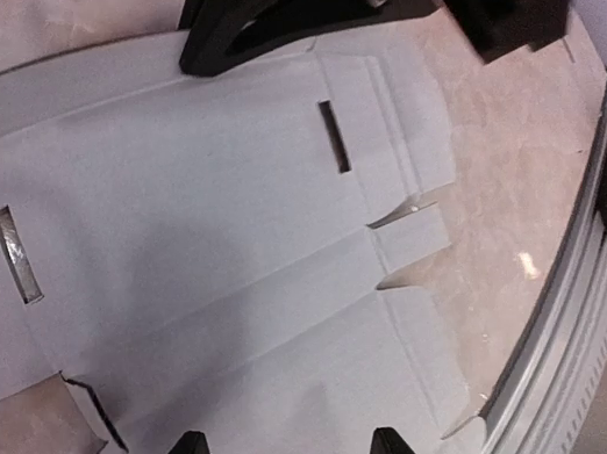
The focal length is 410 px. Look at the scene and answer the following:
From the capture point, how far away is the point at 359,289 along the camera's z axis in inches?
6.45

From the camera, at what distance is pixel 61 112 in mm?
111

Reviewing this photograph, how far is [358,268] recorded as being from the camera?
165mm

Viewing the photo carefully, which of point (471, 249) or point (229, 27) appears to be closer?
point (229, 27)

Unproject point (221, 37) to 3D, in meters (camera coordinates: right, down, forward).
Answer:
(-0.022, -0.053, 0.105)

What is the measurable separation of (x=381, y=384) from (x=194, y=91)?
5.38 inches

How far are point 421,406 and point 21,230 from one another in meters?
0.175

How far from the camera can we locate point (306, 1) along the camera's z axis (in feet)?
0.364

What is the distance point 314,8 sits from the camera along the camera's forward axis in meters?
0.111

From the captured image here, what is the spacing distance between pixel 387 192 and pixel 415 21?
0.358 feet

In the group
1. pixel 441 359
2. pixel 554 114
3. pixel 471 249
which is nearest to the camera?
pixel 441 359

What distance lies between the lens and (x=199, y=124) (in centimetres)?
13.6

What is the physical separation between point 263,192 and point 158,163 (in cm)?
3.9

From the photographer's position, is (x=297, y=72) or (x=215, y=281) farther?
(x=297, y=72)

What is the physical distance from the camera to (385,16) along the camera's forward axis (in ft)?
0.355

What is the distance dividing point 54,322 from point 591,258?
371mm

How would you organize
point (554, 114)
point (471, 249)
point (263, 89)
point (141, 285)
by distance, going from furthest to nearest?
1. point (554, 114)
2. point (471, 249)
3. point (263, 89)
4. point (141, 285)

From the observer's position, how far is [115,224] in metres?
0.121

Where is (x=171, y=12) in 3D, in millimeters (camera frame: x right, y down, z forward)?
(-50, -84, 139)

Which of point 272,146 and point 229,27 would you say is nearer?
point 229,27

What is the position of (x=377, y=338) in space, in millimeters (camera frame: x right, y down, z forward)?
(31, 46, 165)

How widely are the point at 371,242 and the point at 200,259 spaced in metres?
0.072

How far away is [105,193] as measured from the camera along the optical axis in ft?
0.393
